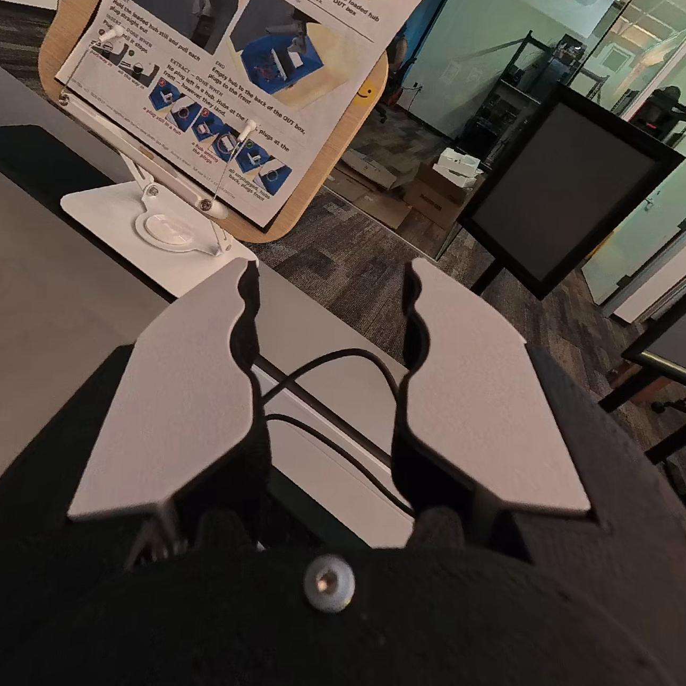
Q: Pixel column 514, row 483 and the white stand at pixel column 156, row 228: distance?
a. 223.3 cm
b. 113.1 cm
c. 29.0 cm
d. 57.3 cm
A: d
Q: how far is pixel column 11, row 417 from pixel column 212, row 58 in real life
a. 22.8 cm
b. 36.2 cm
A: b
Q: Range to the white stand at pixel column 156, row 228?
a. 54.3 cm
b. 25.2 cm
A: a
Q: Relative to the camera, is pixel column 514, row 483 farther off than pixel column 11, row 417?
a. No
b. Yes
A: a
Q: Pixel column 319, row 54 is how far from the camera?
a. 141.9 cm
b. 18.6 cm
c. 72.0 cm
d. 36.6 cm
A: d
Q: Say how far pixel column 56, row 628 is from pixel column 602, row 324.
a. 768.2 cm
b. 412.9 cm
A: b
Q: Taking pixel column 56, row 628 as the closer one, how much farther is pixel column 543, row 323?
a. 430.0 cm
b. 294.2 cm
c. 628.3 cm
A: b
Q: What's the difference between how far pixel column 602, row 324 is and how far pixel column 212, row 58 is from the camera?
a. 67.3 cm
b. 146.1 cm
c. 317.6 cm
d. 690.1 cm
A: c
